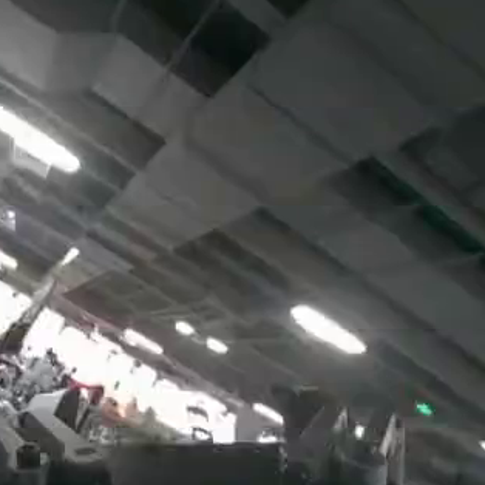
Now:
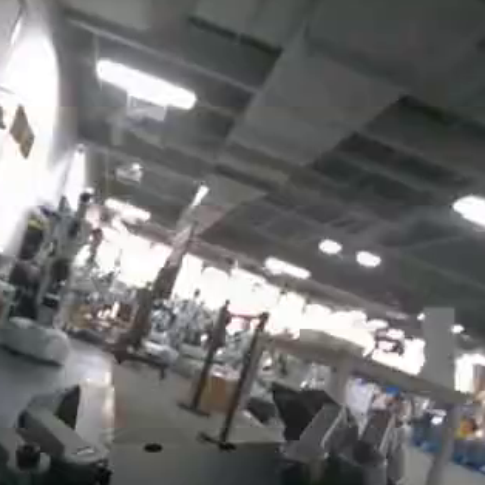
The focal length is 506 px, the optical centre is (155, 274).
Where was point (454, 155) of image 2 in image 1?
[296, 267]
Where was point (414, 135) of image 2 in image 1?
[266, 243]
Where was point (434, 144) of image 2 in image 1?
[281, 254]
